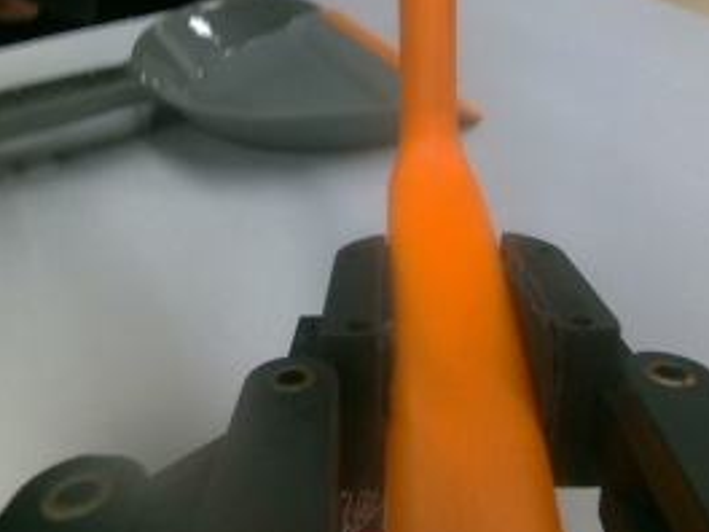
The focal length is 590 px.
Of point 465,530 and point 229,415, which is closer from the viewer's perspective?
point 465,530

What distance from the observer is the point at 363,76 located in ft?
1.09

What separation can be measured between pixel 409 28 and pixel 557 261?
6.4 centimetres

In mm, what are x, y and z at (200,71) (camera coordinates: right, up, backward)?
(-90, 115, -345)

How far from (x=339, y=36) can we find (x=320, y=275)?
0.21 meters

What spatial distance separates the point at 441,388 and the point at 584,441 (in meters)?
0.02

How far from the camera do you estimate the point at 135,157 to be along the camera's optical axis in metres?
0.30

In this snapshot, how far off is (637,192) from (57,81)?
0.28 m

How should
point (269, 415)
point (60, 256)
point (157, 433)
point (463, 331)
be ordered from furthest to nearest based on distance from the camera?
point (60, 256) → point (157, 433) → point (463, 331) → point (269, 415)

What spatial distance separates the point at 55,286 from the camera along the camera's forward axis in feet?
0.79

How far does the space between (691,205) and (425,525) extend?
225 mm

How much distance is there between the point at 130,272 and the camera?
9.52 inches

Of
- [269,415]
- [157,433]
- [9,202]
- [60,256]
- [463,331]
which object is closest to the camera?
[269,415]

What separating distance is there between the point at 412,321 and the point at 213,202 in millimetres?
199

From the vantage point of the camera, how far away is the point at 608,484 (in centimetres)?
7.4

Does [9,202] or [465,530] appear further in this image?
[9,202]

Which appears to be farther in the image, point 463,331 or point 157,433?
point 157,433

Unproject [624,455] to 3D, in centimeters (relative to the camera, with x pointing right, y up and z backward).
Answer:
(3.3, -2.3, -6.9)

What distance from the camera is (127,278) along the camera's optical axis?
239 millimetres

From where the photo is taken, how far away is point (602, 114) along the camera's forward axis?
294mm

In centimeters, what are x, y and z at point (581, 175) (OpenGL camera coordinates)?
(10.4, 4.1, -25.9)

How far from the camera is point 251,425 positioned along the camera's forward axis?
64mm

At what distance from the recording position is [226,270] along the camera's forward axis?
23.7cm
